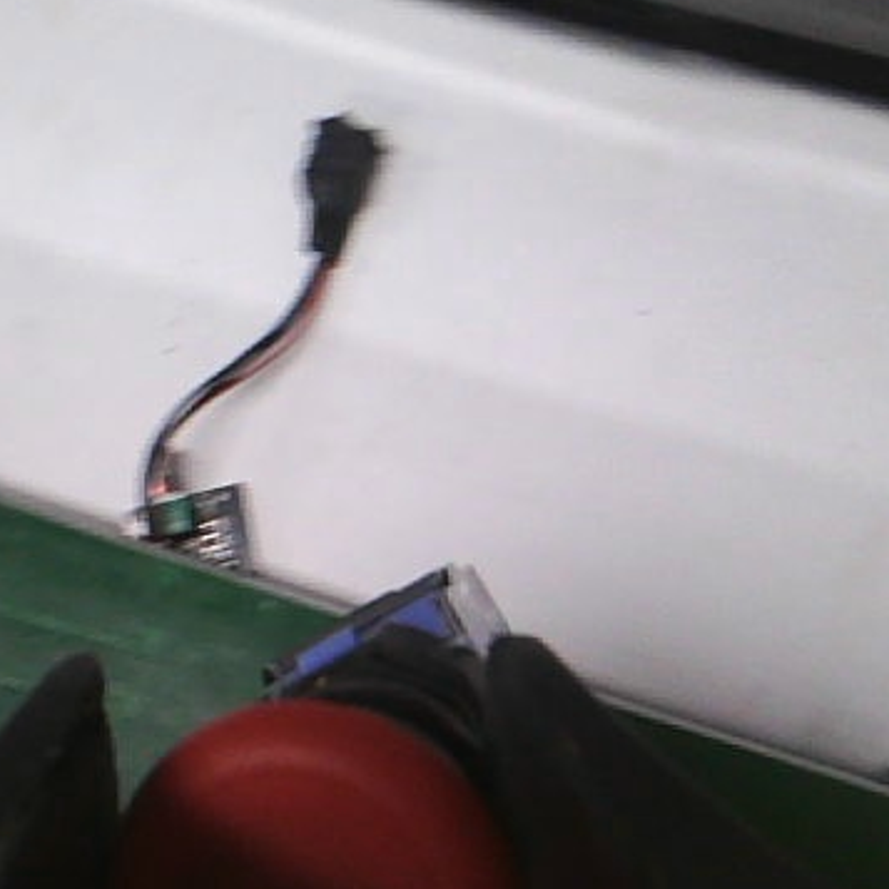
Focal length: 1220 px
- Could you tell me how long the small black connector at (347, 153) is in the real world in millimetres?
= 37
